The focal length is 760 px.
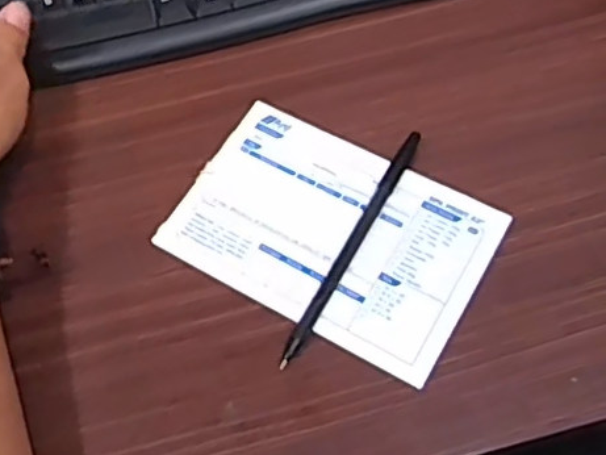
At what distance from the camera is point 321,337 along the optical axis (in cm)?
38.3

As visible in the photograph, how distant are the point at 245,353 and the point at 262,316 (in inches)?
0.83

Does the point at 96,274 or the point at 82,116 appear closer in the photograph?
the point at 96,274

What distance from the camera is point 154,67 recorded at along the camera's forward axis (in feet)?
1.53

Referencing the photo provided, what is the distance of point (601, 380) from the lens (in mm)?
367

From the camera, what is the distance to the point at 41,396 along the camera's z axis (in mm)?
380

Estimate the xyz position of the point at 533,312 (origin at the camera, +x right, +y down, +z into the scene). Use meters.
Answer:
(0.116, 0.043, 0.382)

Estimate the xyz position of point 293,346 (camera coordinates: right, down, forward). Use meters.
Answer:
(-0.005, 0.059, 0.379)

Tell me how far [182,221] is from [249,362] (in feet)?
0.29

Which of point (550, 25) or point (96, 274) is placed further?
point (550, 25)

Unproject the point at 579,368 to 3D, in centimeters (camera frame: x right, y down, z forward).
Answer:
(13.4, 6.8, 36.7)

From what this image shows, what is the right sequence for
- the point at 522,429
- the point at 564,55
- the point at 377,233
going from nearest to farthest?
the point at 522,429 → the point at 377,233 → the point at 564,55

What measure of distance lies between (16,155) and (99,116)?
5.4 centimetres

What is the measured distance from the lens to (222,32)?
46.6 centimetres

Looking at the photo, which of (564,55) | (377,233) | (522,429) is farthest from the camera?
(564,55)

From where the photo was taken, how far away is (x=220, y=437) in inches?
14.22

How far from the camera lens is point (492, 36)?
466mm

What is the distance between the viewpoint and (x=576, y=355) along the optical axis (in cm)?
36.9

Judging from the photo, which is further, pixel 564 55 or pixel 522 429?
pixel 564 55

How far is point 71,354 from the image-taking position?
392mm

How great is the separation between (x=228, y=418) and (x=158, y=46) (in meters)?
0.23

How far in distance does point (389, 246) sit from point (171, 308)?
0.12 m

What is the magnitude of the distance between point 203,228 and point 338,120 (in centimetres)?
10.1
